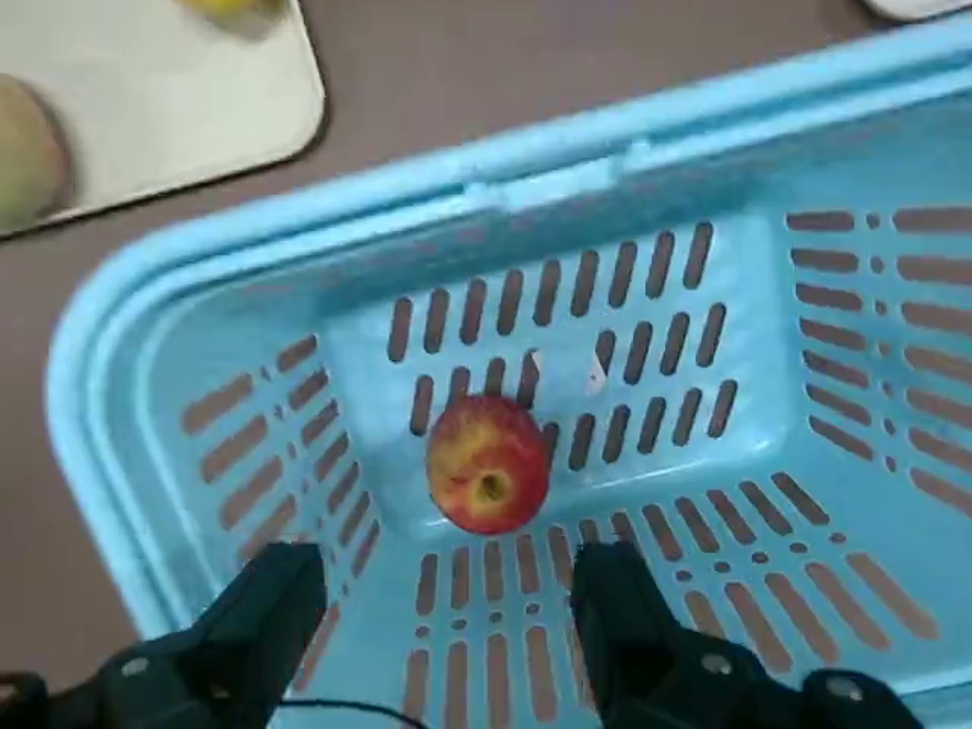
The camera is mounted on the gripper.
Question: Not the length, the width: how wide is the red apple at pixel (486,463), in centimeters? Just the number.
Answer: 6.3

Question: Distance of the basket at pixel (183,304) from the lens, in centimeters? Just the number.
Answer: 17.3

Question: the depth at the red apple at pixel (486,463), in centimeters? Just the number.
Answer: 29.7

